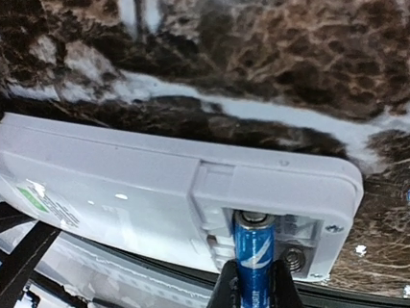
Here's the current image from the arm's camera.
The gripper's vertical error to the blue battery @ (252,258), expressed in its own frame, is 1.9 cm up.
